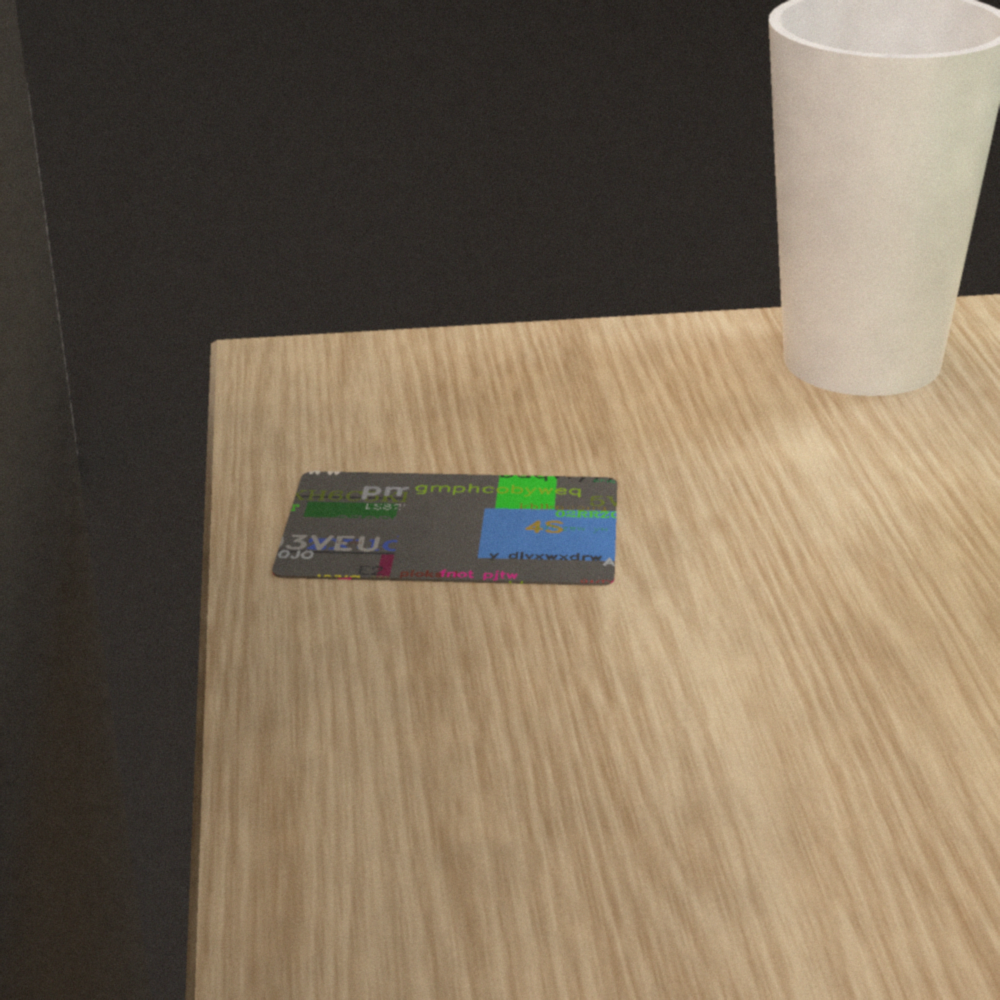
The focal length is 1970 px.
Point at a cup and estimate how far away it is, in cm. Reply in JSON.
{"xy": [877, 180], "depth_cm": 53.7}
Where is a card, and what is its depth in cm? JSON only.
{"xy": [451, 528], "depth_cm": 51.2}
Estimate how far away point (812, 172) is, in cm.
54.6
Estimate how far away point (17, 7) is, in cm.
362.9
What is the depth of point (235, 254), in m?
2.593
